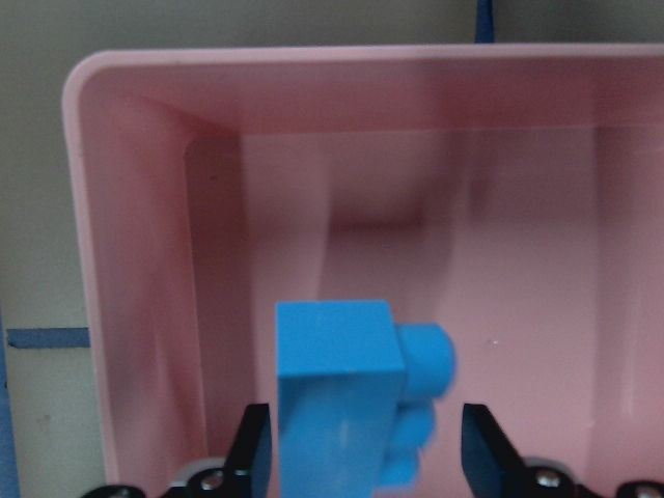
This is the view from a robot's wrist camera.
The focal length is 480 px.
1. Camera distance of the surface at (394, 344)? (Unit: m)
0.170
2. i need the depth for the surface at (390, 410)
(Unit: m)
0.179
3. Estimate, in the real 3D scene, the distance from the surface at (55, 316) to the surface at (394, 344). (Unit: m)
0.179
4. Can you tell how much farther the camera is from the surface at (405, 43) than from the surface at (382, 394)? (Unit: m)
0.072
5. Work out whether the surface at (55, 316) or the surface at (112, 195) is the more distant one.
surface at (55, 316)
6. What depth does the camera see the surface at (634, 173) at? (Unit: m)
0.258
